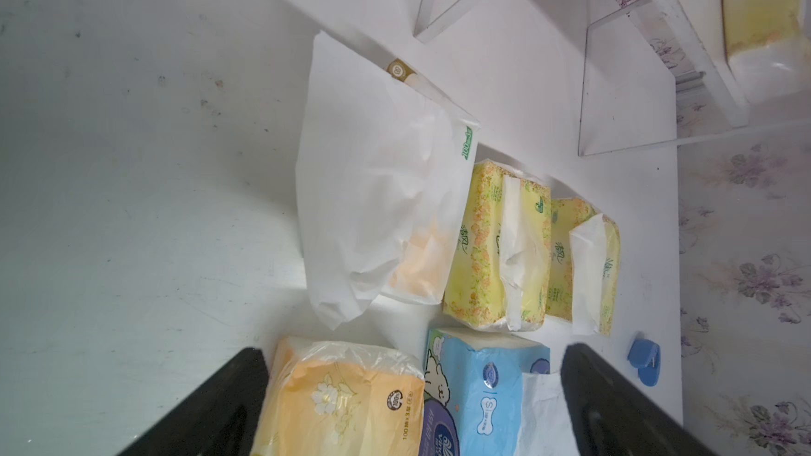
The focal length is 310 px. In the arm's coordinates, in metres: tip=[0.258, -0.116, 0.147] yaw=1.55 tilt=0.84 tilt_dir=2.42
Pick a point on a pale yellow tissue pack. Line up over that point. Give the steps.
Pale yellow tissue pack: at (341, 413)
Going straight down, the gripper lands at: (340, 314)
Error right in the picture ~ 0.016 m
Error up in the picture ~ -0.059 m
Picture right, in the arm's axes = (cos(yaw), sin(yaw)) = (cos(1.55), sin(1.55)) = (0.021, 1.000)
Picture up, in the arm's axes = (-sin(yaw), cos(yaw)) = (-1.000, 0.021)
Move = error right * picture right + error up * picture up = 0.016 * (0.021, 1.000) + (-0.059) * (-1.000, 0.021) = (0.059, 0.015) m
Target = tip + move = (0.258, -0.116) + (0.059, 0.015) = (0.317, -0.101) m
Distance to move = sqrt(0.059**2 + 0.015**2) = 0.061 m
Lined up before moving (within 0.02 m)? 0.061 >= 0.02, so no
